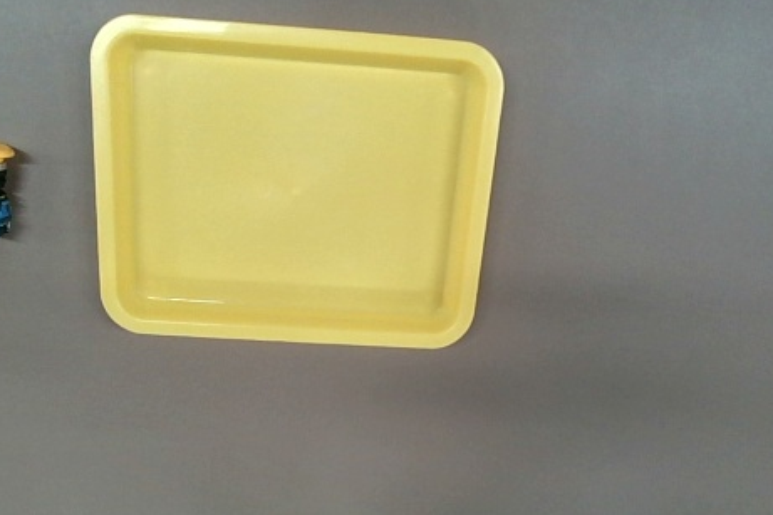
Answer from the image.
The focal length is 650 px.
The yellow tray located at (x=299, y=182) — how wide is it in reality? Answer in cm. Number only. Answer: 33.2
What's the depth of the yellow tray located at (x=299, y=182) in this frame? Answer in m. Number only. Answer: 0.572
